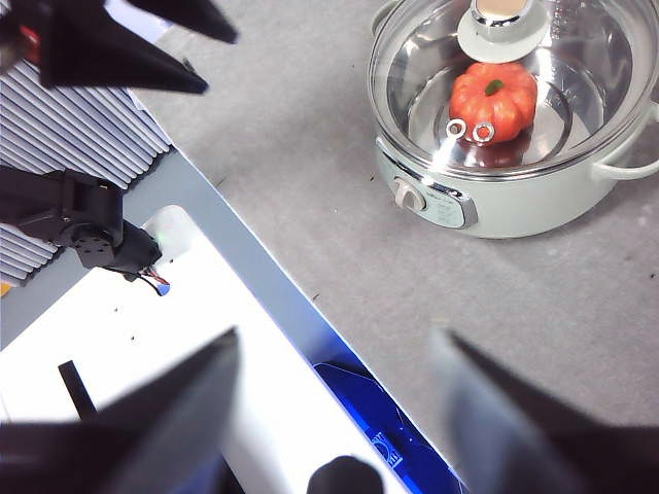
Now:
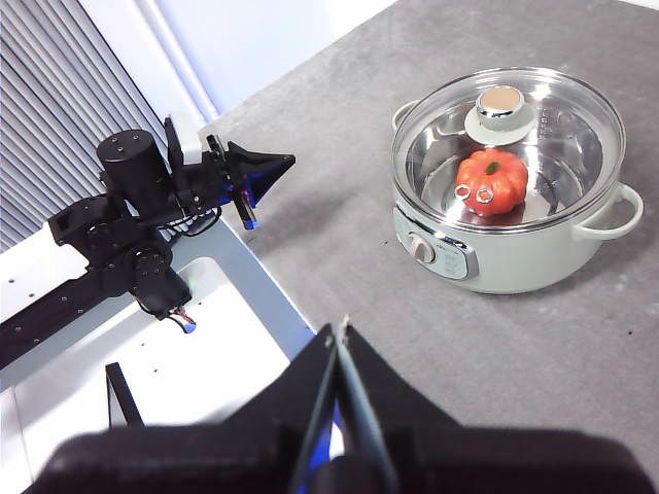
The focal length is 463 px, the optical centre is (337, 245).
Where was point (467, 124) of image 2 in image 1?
[461, 33]
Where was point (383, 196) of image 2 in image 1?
[366, 120]
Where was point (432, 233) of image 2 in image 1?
[421, 179]
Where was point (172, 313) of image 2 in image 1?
[142, 274]
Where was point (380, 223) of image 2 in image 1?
[364, 155]
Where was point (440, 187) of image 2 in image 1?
[430, 111]
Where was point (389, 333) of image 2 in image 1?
[379, 287]
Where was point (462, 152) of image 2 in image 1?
[457, 63]
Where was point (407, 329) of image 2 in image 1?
[398, 282]
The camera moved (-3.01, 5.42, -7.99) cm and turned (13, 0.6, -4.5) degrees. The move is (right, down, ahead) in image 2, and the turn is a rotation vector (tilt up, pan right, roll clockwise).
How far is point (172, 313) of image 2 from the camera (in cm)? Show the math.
Same point in image 1: (142, 274)
Lens distortion: small
Corrected for the turn = (142, 274) rotated by (-13, -0.6, 4.5) degrees = (123, 367)
Shift in y = 367 − 313 = 54 px
Pixels from centre = 367 − 245 = 122 px
Depth = (focal length × move down − pixels from centre × move ahead) ÷ shift = (463 × 5.42 − 122 × (-7.99)) ÷ 54 = (2509.46 − (-974.78)) ÷ 54 = 3484.24 ÷ 54 = 64.5 cm
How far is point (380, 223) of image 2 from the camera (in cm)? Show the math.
Same point in image 1: (364, 155)
Lens distortion: small
Corrected for the turn = (364, 155) rotated by (-13, -0.6, 4.5) degrees = (361, 263)
Shift in y = 263 − 223 = 40 px
Pixels from centre = 263 − 245 = 18 px
Depth = (focal length × move down − pixels from centre × move ahead) ÷ shift = (463 × 5.42 − 18 × (-7.99)) ÷ 40 = (2509.46 − (-143.82)) ÷ 40 = 2653.28 ÷ 40 = 66.3 cm
